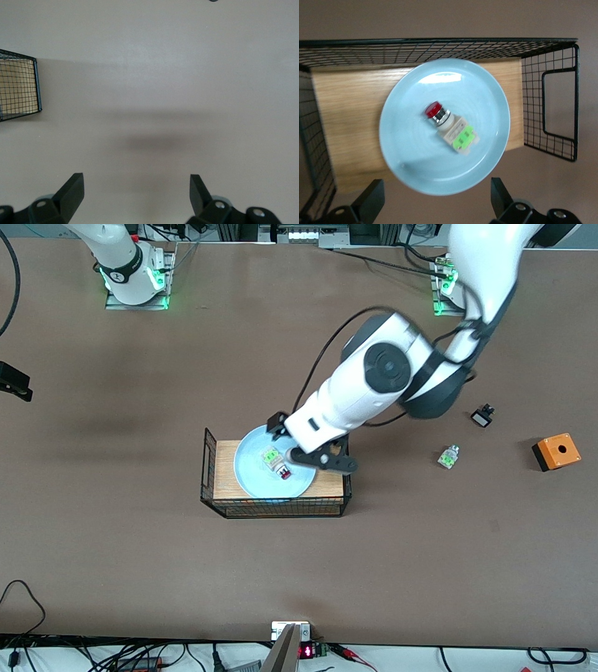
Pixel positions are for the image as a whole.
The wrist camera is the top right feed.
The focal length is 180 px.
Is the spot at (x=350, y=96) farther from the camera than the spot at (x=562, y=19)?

no

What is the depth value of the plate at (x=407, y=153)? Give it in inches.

That's 9.4 inches.

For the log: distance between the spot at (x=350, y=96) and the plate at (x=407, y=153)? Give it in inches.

Approximately 3.9 inches.

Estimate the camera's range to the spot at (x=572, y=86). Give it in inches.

I'd estimate 22.5 inches.

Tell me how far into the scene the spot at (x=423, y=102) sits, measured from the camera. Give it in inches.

The depth is 9.5 inches.

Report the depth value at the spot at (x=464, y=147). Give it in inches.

The camera is 9.9 inches from the spot at (x=464, y=147).

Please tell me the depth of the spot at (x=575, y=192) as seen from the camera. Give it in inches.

Somewhere near 25.4 inches.

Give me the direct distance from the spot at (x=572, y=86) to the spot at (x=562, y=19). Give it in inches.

I get 8.2 inches.

